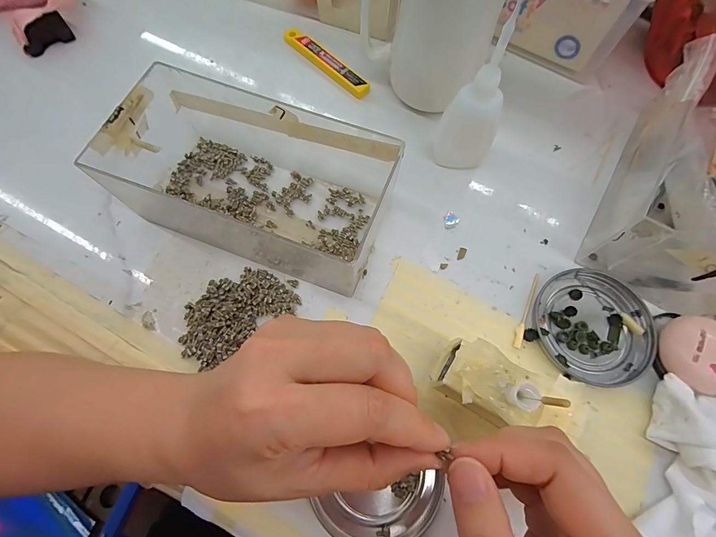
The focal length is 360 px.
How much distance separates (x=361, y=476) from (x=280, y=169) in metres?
0.231

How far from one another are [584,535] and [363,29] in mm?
332

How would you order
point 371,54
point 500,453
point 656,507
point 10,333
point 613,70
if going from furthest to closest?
point 613,70
point 371,54
point 10,333
point 656,507
point 500,453

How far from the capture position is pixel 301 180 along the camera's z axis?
0.933ft

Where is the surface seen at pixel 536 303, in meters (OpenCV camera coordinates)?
(0.128, 0.025, 0.256)

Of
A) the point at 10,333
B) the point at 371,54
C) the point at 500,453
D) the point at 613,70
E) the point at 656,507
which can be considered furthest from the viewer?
the point at 613,70

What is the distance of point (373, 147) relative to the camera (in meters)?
0.231

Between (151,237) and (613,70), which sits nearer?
(151,237)

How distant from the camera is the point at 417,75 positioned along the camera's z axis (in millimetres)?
288

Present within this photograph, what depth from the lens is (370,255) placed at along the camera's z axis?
26.7 cm

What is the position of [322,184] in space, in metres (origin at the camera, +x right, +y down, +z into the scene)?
(-0.028, -0.067, 0.286)

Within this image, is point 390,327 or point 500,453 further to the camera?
point 390,327

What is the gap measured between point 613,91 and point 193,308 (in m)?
0.409

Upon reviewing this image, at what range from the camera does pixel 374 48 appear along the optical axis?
0.298 metres

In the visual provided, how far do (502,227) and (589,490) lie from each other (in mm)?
188

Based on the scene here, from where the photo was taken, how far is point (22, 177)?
1.222 feet

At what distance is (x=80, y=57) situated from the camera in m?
0.356

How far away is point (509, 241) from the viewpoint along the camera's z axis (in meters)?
0.274

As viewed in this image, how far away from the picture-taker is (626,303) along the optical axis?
10.15 inches

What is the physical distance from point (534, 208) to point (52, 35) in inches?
18.16

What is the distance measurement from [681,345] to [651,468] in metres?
0.079

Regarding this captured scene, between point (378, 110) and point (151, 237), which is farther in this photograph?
point (378, 110)

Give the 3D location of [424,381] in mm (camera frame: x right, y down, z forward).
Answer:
(44, 75, 236)
